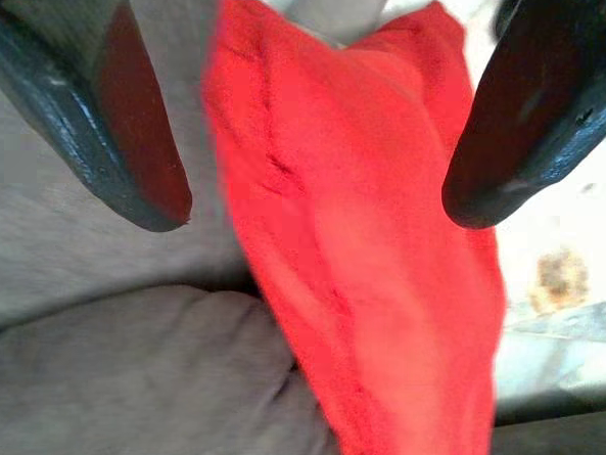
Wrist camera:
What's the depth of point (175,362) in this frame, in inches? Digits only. 7.3
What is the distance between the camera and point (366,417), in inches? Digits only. 7.0
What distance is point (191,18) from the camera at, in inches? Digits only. 8.0
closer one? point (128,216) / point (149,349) point (128,216)
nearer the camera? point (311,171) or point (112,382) point (311,171)
